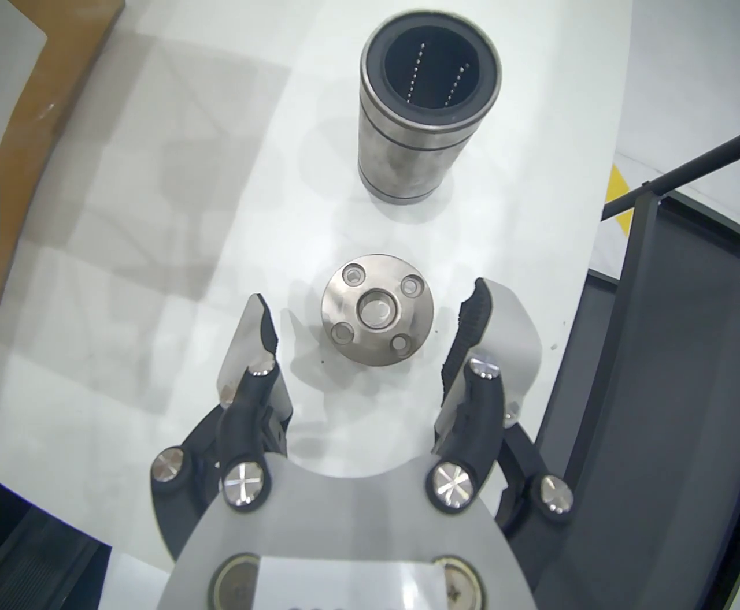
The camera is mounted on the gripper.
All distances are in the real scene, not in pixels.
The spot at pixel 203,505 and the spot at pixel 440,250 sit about 151 mm from each other.
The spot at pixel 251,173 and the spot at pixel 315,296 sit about 84 mm from each other.
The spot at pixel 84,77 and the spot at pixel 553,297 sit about 339 mm from each other.
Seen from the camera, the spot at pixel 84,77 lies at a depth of 167 mm.
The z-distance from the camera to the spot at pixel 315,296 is 161 mm.
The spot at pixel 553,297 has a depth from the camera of 159 mm.
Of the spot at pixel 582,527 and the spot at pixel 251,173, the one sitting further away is the spot at pixel 582,527.
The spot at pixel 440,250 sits 161 mm from the camera.
